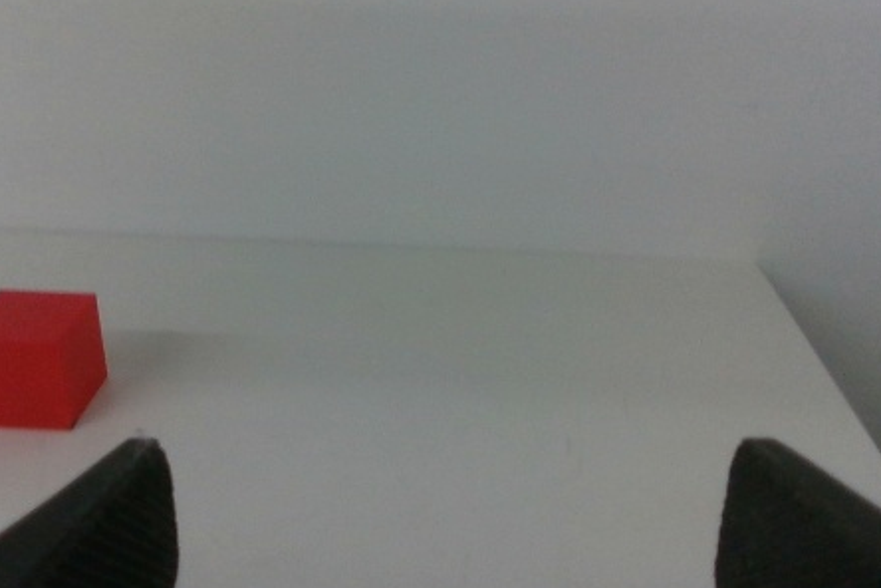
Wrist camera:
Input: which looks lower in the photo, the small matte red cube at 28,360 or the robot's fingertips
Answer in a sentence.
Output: The robot's fingertips are lower in the photo.
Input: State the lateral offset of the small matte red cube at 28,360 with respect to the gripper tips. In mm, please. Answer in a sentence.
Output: The arm's lateral step to align the jaws with the small matte red cube at 28,360 is 183 millimeters to the left.
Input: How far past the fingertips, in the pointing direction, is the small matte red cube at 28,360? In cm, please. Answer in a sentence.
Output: Moving straight along its axis, the tool tip reaches the level of the small matte red cube at 28,360 after 28.0 centimeters.
